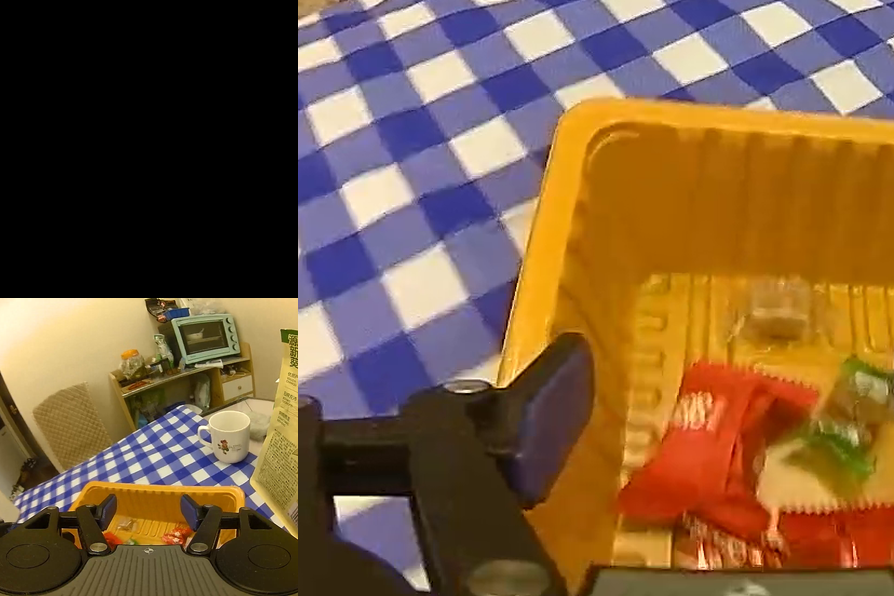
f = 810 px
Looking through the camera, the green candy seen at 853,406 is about 26.1 cm away.
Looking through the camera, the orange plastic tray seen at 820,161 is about 27.3 cm away.
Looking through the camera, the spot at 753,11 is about 40.0 cm away.
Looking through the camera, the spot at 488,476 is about 8.6 cm away.
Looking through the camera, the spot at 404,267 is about 31.9 cm away.
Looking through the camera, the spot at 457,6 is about 41.5 cm away.
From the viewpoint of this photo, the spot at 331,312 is 30.9 cm away.
